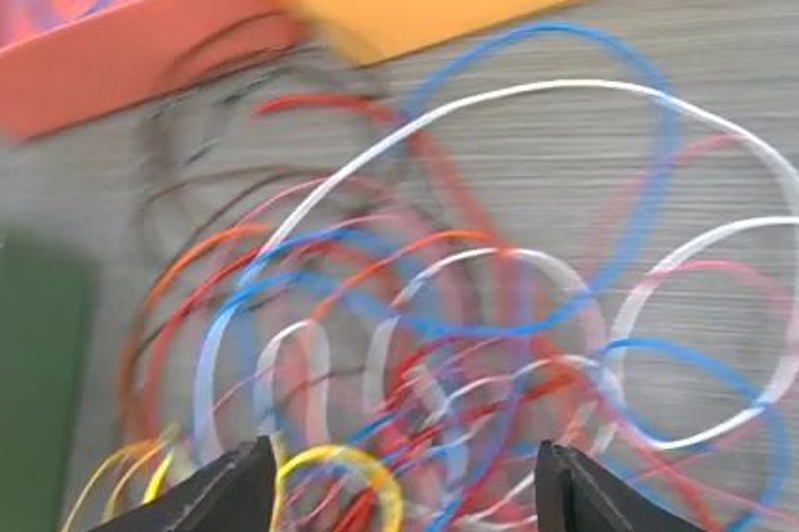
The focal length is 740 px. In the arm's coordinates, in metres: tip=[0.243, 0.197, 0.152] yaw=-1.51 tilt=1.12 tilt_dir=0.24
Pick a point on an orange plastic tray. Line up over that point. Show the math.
Orange plastic tray: pixel (23, 80)
Where the gripper would land: (535, 499)
Offset right in the image ≈ -0.214 m
Offset up in the image ≈ 0.186 m
Image right, in the arm's axes = (cos(yaw), sin(yaw)) = (cos(-1.51), sin(-1.51)) = (0.061, -0.998)
Image up, in the arm's axes = (-sin(yaw), cos(yaw)) = (0.998, 0.061)
Move = offset right × image right + offset up × image up = -0.214 × (0.061, -0.998) + 0.186 × (0.998, 0.061) = (0.173, 0.225) m
New position = tip + move = (0.243, 0.197) + (0.173, 0.225) = (0.416, 0.422) m
Distance to move = √(0.173² + 0.225²) = 0.284 m
Lined up before the move (within 0.02 m)? 0.284 ≥ 0.02, so no
